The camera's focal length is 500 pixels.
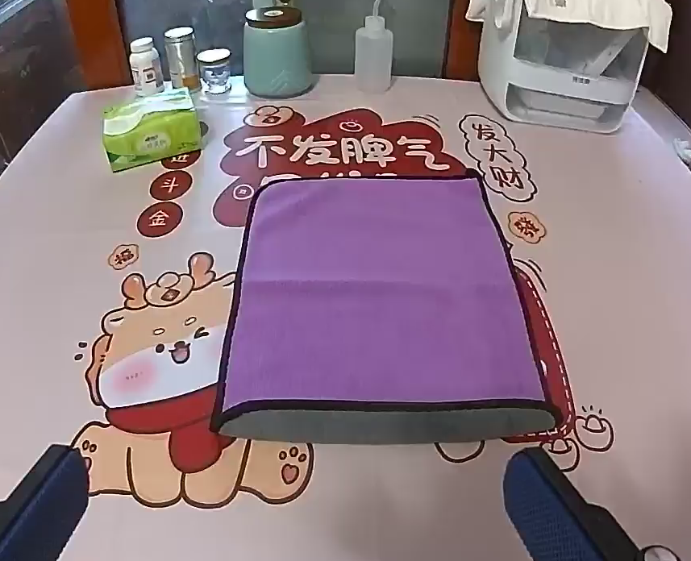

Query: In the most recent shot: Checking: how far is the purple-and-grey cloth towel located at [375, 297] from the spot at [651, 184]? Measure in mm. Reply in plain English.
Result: Straight-line distance, the purple-and-grey cloth towel located at [375, 297] to the spot at [651, 184]: 523 mm.
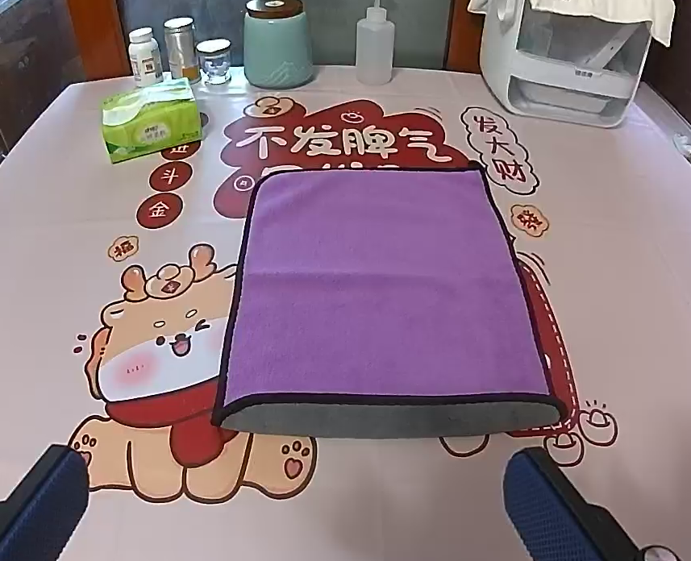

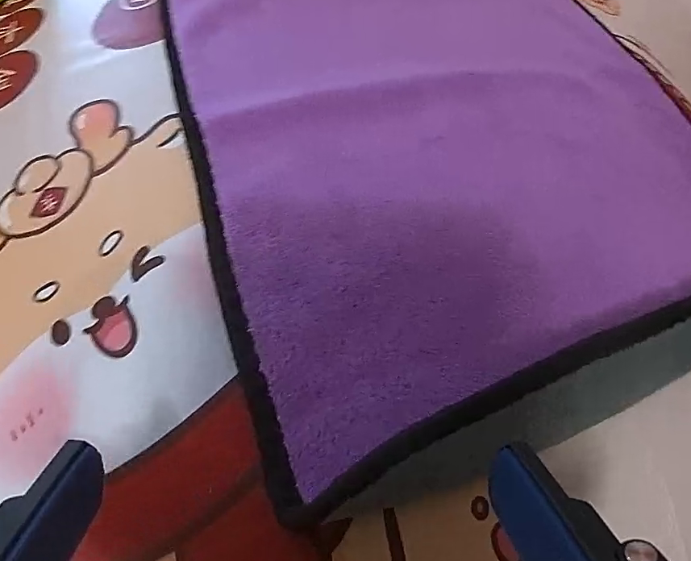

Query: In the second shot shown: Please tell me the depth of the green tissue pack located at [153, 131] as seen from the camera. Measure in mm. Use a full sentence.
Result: In camera coordinates, the green tissue pack located at [153, 131] has a depth of 601 mm.
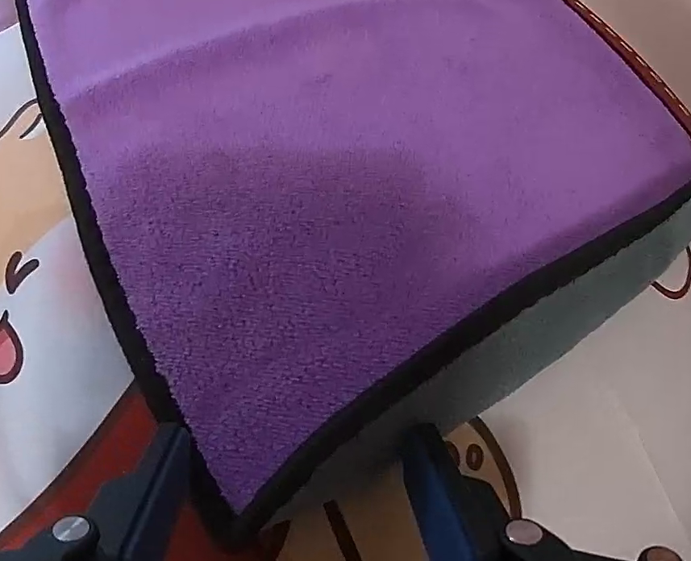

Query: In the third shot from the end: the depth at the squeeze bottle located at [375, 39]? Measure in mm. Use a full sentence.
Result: The estimated depth of the squeeze bottle located at [375, 39] from the camera is 723 mm.
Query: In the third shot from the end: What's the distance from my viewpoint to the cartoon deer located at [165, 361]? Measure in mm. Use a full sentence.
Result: The z-distance from the camera to the cartoon deer located at [165, 361] is 414 mm.
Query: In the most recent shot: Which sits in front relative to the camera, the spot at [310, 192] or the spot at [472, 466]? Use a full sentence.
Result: When the spot at [310, 192] and the spot at [472, 466] are compared by distance to the camera, the closer is the spot at [472, 466].
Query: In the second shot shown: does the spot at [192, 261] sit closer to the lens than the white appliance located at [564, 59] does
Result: yes
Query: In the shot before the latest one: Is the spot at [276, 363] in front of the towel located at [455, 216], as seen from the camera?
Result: yes
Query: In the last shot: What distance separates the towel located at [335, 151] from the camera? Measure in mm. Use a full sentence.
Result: The photo places the towel located at [335, 151] at a depth of 168 mm.
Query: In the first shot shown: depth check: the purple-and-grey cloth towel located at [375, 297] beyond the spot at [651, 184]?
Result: no
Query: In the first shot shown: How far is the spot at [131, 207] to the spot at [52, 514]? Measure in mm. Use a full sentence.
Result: The estimated distance from the spot at [52, 514] to the spot at [131, 207] is 545 mm.
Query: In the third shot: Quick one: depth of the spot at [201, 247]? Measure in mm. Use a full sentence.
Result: Looking through the camera, the spot at [201, 247] is about 178 mm away.
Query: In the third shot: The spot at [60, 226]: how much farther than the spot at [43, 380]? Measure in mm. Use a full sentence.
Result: The extra depth of the spot at [60, 226] over the spot at [43, 380] is 31 mm.
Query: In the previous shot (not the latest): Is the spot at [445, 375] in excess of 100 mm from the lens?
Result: yes
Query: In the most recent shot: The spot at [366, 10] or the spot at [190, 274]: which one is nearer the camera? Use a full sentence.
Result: Of the spot at [190, 274] and the spot at [366, 10], the one nearer the lens is the spot at [190, 274].
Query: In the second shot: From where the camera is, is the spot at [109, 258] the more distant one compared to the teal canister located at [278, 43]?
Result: no
